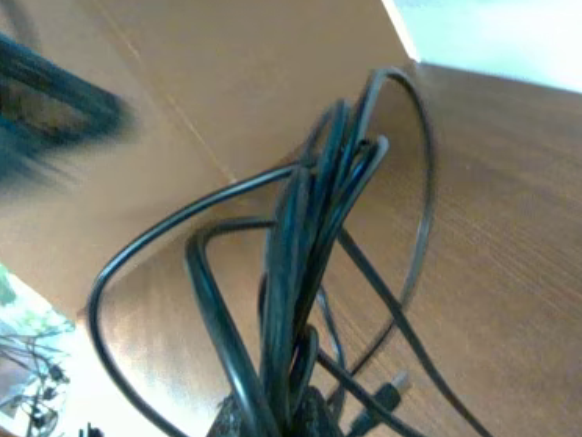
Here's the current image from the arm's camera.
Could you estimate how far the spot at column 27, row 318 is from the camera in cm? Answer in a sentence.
Looking through the camera, the spot at column 27, row 318 is about 248.1cm away.
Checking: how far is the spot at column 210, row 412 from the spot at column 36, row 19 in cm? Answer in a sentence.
The actual distance between the spot at column 210, row 412 and the spot at column 36, row 19 is close to 62.0cm.
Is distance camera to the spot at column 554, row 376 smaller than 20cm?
no
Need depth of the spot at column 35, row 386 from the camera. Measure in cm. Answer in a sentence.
The depth of the spot at column 35, row 386 is 249.7cm.
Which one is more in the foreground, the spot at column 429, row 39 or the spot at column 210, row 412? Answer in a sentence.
Comparing the spot at column 429, row 39 with the spot at column 210, row 412, the nearer to the camera is the spot at column 210, row 412.
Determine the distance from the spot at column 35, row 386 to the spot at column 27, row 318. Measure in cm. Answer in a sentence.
The straight-line distance between the spot at column 35, row 386 and the spot at column 27, row 318 is 34.2cm.
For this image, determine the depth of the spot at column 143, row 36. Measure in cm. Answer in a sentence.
The depth of the spot at column 143, row 36 is 81.3cm.
